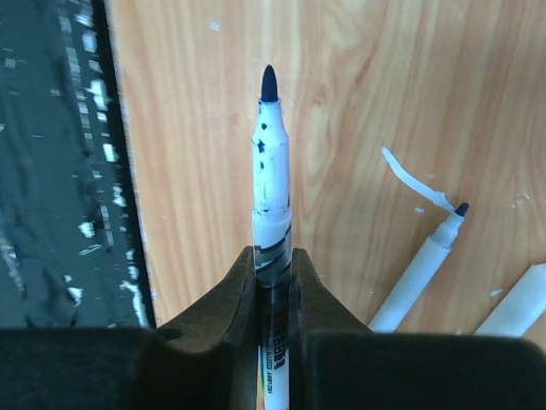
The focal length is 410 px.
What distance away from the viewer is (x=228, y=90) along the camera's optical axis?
0.14 meters

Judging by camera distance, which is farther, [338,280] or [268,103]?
[338,280]

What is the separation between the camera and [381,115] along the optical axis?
134mm

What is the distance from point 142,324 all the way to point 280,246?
4.97 inches

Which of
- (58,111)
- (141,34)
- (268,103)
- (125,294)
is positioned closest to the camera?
(268,103)

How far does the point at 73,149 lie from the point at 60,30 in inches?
1.80

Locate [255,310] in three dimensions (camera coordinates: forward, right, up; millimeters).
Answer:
(105, -4, -27)

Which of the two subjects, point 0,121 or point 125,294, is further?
point 125,294

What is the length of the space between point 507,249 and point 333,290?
0.222 ft

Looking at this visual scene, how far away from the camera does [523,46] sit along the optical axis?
11.5 cm

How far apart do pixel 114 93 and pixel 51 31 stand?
0.098ft

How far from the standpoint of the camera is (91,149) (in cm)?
17.0

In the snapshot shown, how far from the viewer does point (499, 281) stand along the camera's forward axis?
14.9cm

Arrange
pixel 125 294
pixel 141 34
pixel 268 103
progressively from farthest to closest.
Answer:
1. pixel 125 294
2. pixel 141 34
3. pixel 268 103

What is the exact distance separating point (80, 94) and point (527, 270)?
0.18 m

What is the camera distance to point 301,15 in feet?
0.42

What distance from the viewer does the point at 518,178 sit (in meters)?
0.13

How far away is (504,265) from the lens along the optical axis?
0.477 feet

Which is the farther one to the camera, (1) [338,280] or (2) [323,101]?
(1) [338,280]

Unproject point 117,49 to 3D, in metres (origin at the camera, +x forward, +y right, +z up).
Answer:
(0.147, -0.055, 0.055)

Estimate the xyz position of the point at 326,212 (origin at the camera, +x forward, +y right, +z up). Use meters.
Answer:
(0.155, 0.020, -0.003)

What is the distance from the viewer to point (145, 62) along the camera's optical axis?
0.482 ft
